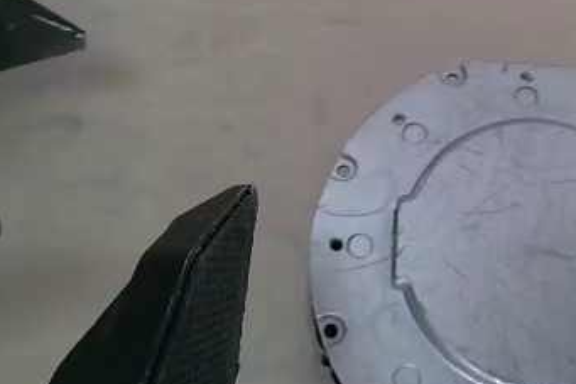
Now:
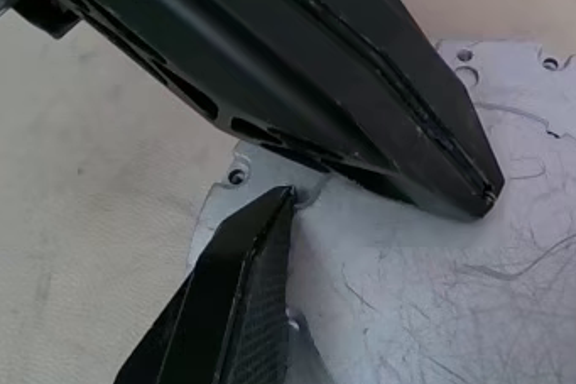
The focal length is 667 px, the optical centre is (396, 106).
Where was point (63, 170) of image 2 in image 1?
hidden
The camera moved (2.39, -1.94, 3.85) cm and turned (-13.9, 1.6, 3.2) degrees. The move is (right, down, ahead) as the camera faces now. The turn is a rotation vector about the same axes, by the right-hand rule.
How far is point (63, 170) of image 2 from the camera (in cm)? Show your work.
Same point in image 1: hidden, so can't triangulate
Depth ~ 14.3 cm
